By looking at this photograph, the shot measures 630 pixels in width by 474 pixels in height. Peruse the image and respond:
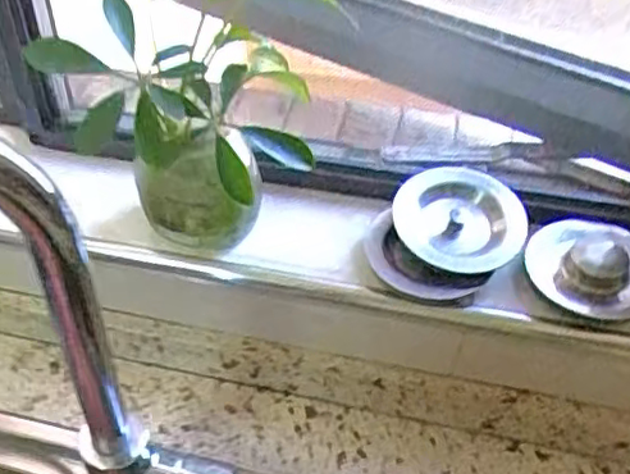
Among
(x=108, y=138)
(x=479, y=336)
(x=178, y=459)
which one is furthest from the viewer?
(x=108, y=138)

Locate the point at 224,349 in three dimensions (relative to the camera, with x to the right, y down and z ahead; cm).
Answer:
(-6.7, 8.3, 55.2)

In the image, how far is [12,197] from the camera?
0.284m

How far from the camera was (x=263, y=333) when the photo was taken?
0.551m

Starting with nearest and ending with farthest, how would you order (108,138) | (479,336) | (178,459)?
(178,459) < (479,336) < (108,138)

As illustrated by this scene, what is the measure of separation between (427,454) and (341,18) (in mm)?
369

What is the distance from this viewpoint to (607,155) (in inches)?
23.97

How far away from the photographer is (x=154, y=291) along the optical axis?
54.3 centimetres

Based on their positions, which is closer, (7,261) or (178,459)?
(178,459)

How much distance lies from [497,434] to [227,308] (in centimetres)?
21.5

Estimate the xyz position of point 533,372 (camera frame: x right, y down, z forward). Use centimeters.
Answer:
(14.5, 9.2, 52.4)

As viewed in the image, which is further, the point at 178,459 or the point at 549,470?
the point at 549,470

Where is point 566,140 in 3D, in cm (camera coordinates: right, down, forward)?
(18.7, -7.0, 61.4)

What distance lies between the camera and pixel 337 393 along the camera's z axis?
0.561m

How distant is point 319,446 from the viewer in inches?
21.37

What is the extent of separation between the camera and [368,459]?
1.772 ft

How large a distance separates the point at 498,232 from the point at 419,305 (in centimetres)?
6.9

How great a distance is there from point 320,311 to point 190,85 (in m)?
0.176

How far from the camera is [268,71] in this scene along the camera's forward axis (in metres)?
0.475

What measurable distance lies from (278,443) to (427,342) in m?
0.129

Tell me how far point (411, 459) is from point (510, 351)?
4.11 inches

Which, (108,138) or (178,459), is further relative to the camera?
(108,138)

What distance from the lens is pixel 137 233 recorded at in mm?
524
